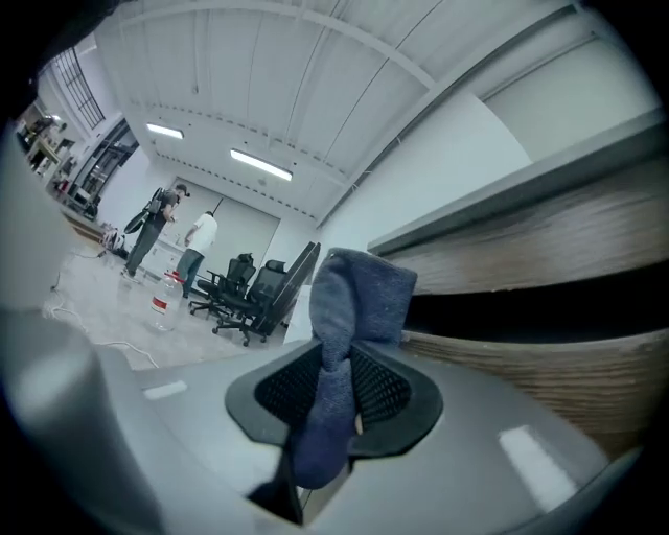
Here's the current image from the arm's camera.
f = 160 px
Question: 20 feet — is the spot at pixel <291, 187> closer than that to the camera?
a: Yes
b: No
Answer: a

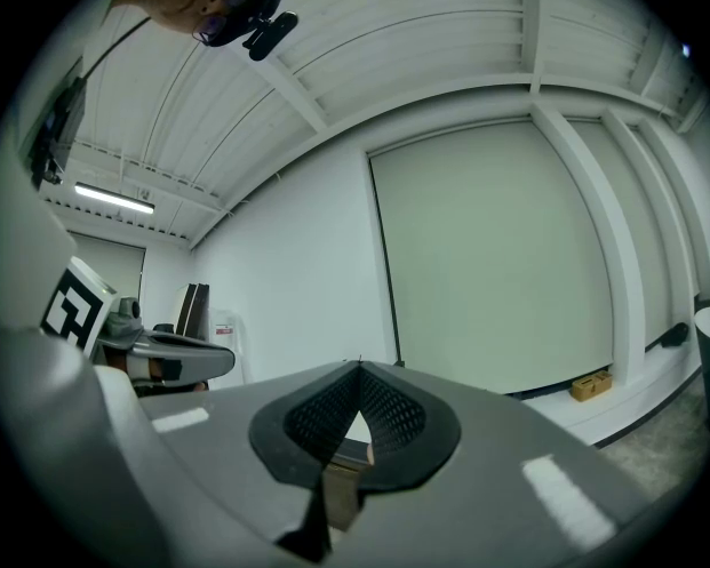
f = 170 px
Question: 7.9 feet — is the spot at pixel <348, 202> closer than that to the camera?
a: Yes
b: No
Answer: a

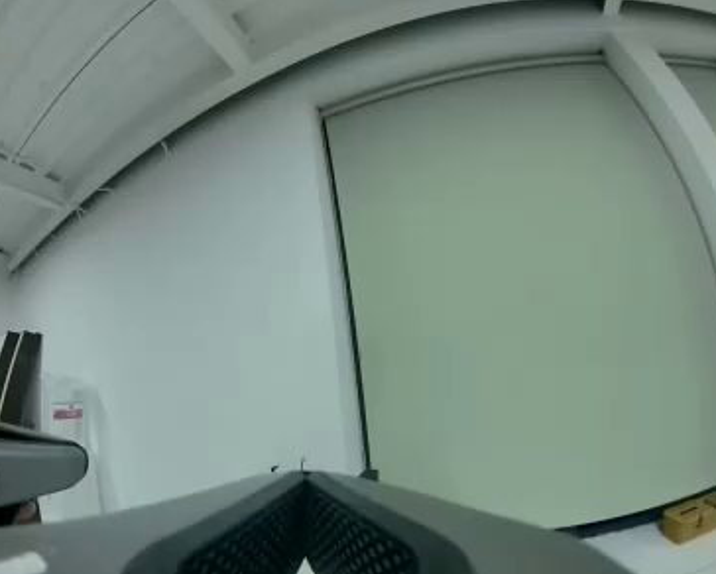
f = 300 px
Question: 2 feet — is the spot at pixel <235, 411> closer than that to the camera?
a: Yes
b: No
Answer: b

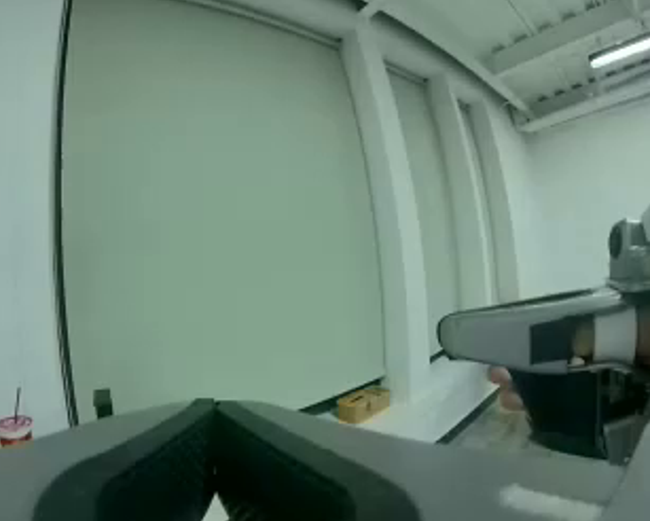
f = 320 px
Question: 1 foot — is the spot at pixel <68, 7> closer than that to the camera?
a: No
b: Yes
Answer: a

